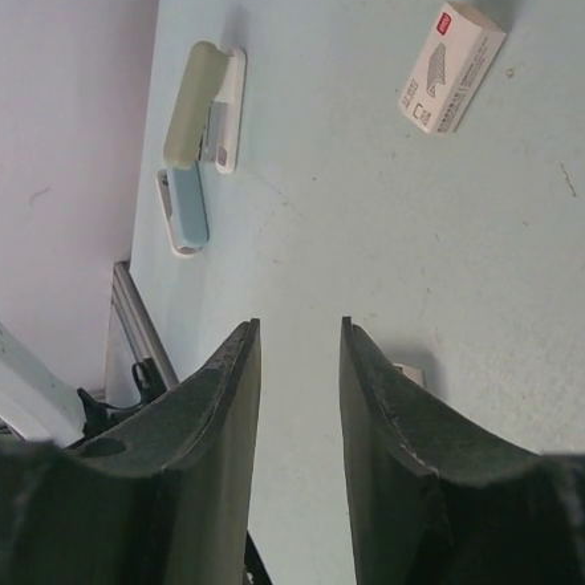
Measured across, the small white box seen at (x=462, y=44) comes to 0.031 meters.
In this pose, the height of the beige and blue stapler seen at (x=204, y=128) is 0.053 meters.
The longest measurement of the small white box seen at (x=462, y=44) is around 0.056 meters.
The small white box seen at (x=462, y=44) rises 0.020 meters from the work surface.
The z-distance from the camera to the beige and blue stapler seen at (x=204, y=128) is 0.480 meters.
